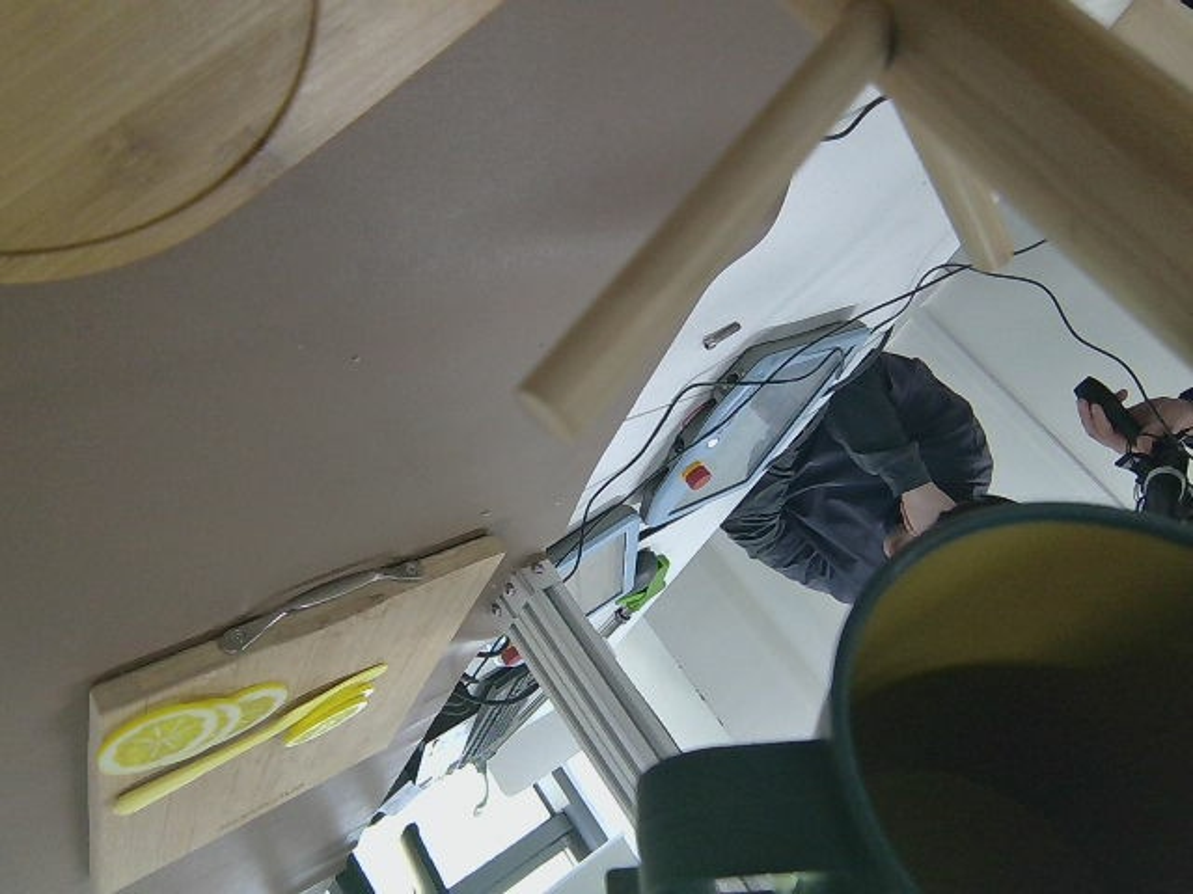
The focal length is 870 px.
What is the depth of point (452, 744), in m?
1.22
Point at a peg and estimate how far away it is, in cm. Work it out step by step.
Pixel: (701, 243)
Opposite edges: (686, 194), (747, 246)
Size in the image = √((747 - 686)² + (246 - 194)²) = 80 px
True size ≈ 1.1 cm
Depth = focal length × true size / size in the image = 870 × 1.1 / 80 = 12.0 cm
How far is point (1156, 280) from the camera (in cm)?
11.0
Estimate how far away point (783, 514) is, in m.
1.63
